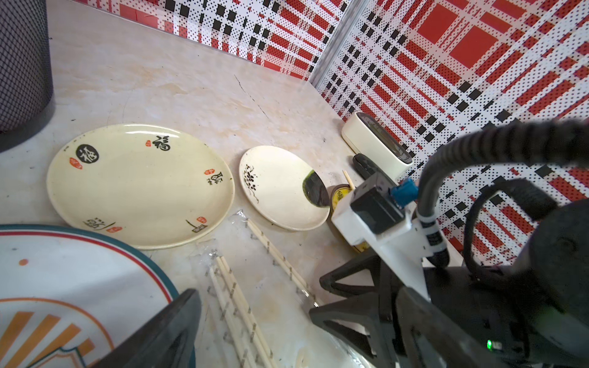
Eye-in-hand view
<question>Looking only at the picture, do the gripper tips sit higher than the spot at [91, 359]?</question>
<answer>yes</answer>
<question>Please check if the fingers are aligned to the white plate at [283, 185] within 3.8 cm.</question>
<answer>no</answer>
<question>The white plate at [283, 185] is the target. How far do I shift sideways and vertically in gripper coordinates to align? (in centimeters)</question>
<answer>2.2 cm left, then 6.3 cm down</answer>
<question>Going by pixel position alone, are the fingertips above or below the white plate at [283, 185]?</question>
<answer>below</answer>
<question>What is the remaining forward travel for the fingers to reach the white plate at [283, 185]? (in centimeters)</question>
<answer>22.2 cm</answer>
